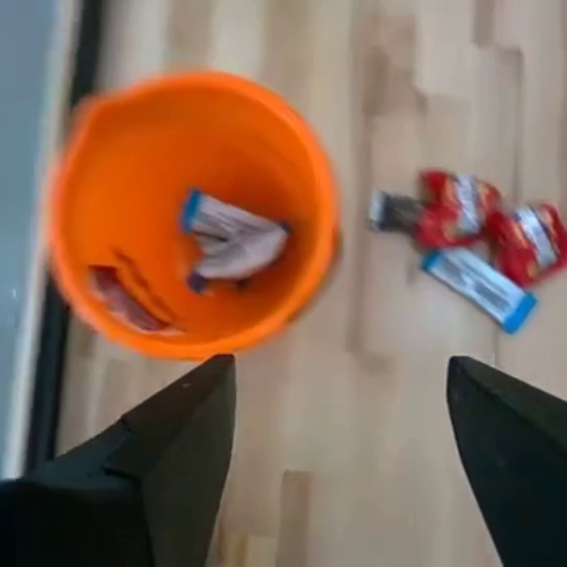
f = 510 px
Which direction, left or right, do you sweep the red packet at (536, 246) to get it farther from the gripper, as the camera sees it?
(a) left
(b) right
b

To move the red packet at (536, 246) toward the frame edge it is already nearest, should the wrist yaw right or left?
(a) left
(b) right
a

